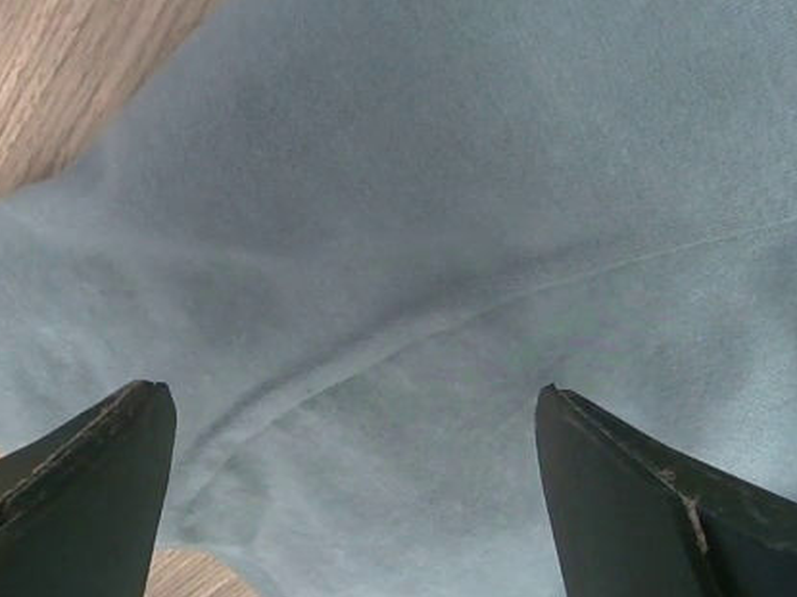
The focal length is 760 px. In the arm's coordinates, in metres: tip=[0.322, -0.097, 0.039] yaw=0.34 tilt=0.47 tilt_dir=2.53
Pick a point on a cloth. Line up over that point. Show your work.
Cloth: pixel (523, 191)
Spot straight below the gripper: (376, 357)
Gap right in the picture ≈ 0.027 m
Gap up in the picture ≈ 0.041 m
Picture right, in the arm's axes = (cos(yaw), sin(yaw)) = (cos(0.34), sin(0.34)) = (0.943, 0.333)
Picture up, in the arm's axes = (-sin(yaw), cos(yaw)) = (-0.333, 0.943)
Move = gap right × picture right + gap up × picture up = 0.027 × (0.943, 0.333) + 0.041 × (-0.333, 0.943) = (0.012, 0.048) m
Target = tip + move = (0.322, -0.097) + (0.012, 0.048) = (0.334, -0.049) m
Length of the move = √(0.012² + 0.048²) = 0.049 m
Already lined up (within 0.02 m)? 0.049 ≥ 0.02, so no
